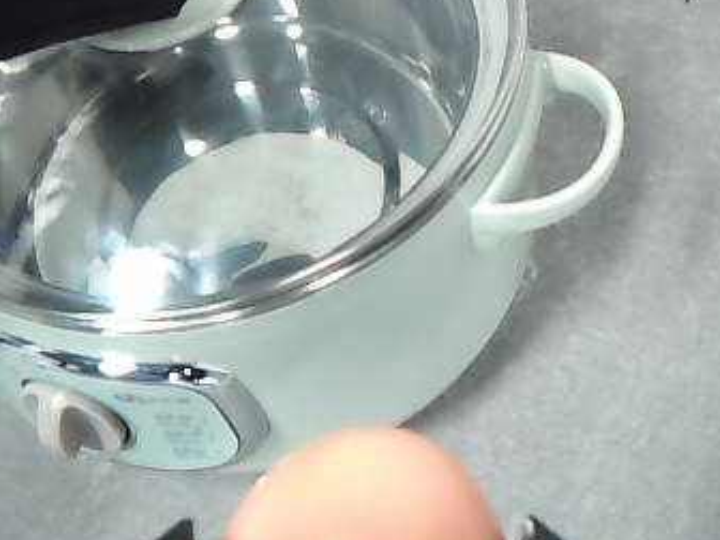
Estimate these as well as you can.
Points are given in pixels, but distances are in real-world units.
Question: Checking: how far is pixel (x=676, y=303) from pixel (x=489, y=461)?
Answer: Roughly 11.0 centimetres

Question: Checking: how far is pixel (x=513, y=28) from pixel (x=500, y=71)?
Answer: Roughly 1.6 centimetres

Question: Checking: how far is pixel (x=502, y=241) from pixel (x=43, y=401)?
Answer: Roughly 16.4 centimetres

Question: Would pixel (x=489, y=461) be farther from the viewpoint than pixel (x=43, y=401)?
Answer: Yes

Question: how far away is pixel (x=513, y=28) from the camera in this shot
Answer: Roughly 33.4 centimetres

